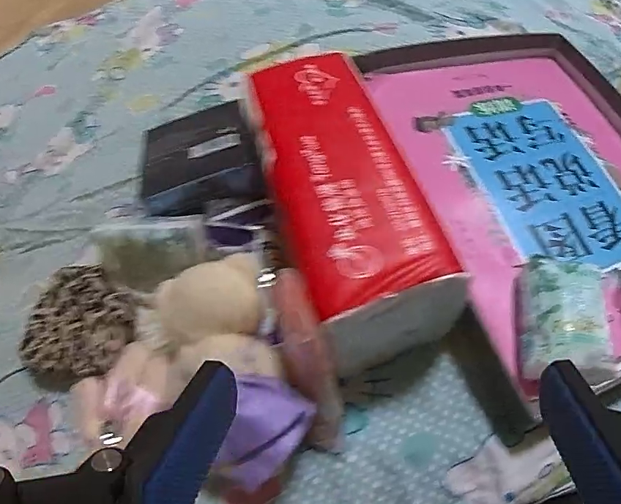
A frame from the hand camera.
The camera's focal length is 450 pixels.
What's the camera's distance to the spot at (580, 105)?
About 34.5cm.

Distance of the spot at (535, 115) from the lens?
Its depth is about 33.9cm.

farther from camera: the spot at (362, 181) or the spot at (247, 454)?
The spot at (362, 181) is further away.

